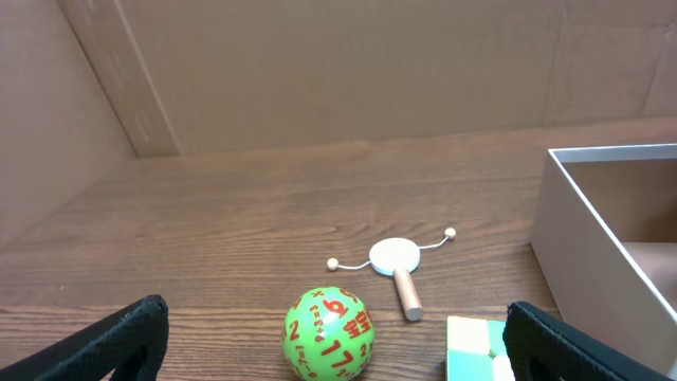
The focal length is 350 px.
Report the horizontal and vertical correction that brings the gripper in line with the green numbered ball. Roughly 0.6 cm left and 10.2 cm down.
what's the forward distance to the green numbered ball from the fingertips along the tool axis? About 8.6 cm.
